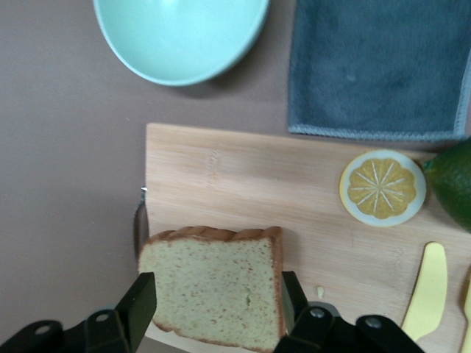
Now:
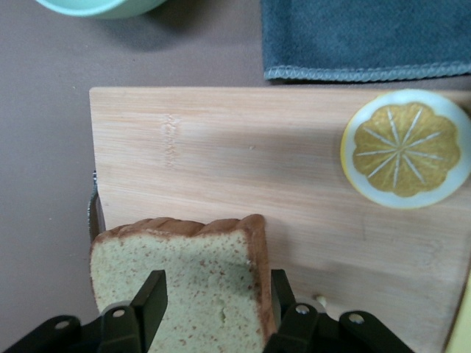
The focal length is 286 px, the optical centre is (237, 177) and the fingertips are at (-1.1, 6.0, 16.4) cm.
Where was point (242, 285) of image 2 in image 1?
[265, 277]
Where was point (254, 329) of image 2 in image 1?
[271, 309]
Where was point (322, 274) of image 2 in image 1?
[321, 270]
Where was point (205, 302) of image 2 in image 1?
[235, 290]
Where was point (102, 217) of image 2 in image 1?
[147, 223]
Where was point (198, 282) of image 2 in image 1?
[231, 275]
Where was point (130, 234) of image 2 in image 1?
[177, 238]
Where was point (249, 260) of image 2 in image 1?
[272, 260]
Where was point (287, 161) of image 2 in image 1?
[301, 190]
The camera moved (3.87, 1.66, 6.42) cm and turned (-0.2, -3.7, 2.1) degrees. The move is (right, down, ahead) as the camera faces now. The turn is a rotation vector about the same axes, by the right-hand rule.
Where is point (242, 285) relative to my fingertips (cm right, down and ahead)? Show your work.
Same point in image 1: (265, 277)
Lens distortion: small
With the camera's turn undone = (265, 277) rotated by (0.2, 3.7, -2.1) degrees = (287, 275)
Disparity in x = 287 − 242 = 45 px
Pixels from centre = 287 − 237 = 50 px
Depth = (focal length × move right − pixels from centre × move ahead) / disparity = (286 × 3.87 − 50 × 6.42) / 45 = (1106.82 − 321) / 45 = 785.82 / 45 = 17.5 cm
Right of the camera = (x − centre x) × depth / focal length = (242 − 237) × 17.5 / 286 = 0.3 cm
Down from the camera = (y − centre y) × depth / focal length = (285 − 177) × 17.5 / 286 = 6.6 cm
From the fingertips = (right, down, depth) − fingertips = (0.3, 6.6, 17.5) − (-1.1, 6.0, 16.4) = (1.4, 0.6, 1.1) cm
Between the fingers? maybe
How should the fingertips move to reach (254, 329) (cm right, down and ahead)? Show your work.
Same point in image 1: (271, 309)
Lens distortion: small
With the camera's turn undone = (271, 309) rotated by (0.2, 3.7, -2.1) degrees = (295, 307)
Disparity in x = 295 − 254 = 41 px
Pixels from centre = 295 − 237 = 58 px
Depth = (focal length × move right − pixels from centre × move ahead) / disparity = (286 × 3.87 − 58 × 6.42) / 41 = (1106.82 − 372.36) / 41 = 734.46 / 41 = 17.9 cm
Right of the camera = (x − centre x) × depth / focal length = (254 − 237) × 17.9 / 286 = 1.1 cm
Down from the camera = (y − centre y) × depth / focal length = (329 − 177) × 17.9 / 286 = 9.5 cm
From the fingertips = (right, down, depth) − fingertips = (1.1, 9.5, 17.9) − (-1.1, 6.0, 16.4) = (2.2, 3.5, 1.5) cm
Between the fingers? no
